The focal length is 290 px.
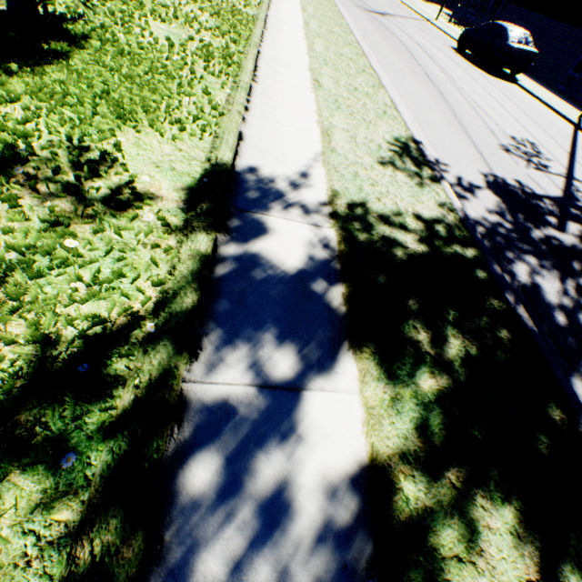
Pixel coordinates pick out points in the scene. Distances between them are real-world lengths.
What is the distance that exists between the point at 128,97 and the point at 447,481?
526 centimetres

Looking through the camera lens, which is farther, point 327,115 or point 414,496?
point 327,115

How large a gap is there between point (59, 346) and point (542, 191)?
7971 mm

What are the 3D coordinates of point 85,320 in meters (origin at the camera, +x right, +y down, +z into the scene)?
(-1.39, 0.20, 1.97)

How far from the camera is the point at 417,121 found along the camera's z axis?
21.6 feet

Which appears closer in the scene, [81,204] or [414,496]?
[414,496]

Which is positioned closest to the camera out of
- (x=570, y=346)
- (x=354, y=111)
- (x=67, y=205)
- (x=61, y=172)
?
(x=67, y=205)

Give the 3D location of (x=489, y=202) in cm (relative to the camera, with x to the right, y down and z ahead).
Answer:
(333, -149, 488)

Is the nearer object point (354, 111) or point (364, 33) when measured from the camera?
point (354, 111)

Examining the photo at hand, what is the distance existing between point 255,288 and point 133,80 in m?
3.99

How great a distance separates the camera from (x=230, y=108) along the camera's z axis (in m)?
4.32

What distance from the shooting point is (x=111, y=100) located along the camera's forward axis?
3635 mm

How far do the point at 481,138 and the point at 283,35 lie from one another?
19.2 ft

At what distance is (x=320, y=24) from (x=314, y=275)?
11.9 m

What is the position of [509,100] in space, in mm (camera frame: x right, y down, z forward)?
(8308, -7237, 11055)

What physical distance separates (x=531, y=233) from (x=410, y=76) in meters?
7.48

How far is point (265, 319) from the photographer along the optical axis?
7.28 feet

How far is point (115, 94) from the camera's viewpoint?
3.75 meters

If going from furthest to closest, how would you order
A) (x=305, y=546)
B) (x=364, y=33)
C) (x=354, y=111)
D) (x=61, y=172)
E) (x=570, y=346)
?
(x=364, y=33)
(x=354, y=111)
(x=570, y=346)
(x=61, y=172)
(x=305, y=546)

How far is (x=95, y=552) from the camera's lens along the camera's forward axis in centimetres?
128

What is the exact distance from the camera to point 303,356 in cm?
211

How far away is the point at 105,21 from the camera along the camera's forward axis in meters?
5.28

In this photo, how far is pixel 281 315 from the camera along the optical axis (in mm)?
2281
